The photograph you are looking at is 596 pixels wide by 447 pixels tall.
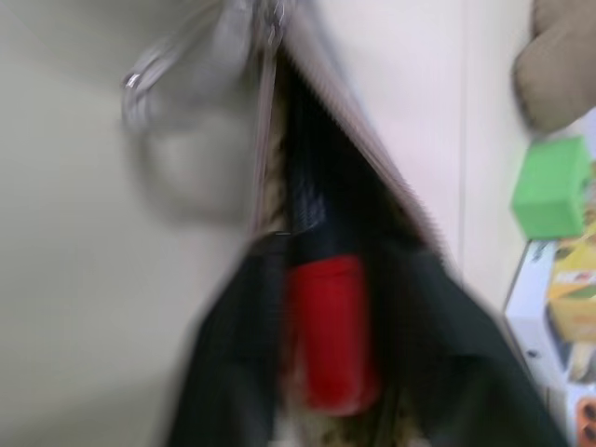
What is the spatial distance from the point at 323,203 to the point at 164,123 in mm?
71

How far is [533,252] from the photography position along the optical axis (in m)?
0.37

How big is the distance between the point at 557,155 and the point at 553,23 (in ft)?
0.48

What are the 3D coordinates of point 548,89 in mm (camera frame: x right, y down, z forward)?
(262, -137, 373)

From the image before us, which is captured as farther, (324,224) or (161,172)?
(161,172)

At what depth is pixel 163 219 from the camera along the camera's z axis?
12.8 cm

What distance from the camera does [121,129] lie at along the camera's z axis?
0.397 ft

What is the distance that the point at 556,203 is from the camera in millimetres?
346

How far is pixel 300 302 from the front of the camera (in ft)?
0.27

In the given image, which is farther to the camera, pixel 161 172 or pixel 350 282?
pixel 161 172

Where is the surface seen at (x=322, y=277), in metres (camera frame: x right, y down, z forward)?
(0.007, 0.012, 0.084)

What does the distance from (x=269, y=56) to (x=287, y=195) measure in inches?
1.42

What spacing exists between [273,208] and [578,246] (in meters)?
0.37

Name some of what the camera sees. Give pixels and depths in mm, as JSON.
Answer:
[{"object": "red marker", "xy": [327, 326], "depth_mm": 81}]

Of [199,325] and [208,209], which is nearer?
[199,325]

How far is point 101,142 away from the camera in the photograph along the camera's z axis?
0.383 ft

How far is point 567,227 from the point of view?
0.35 metres

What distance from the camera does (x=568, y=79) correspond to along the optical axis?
0.36 m
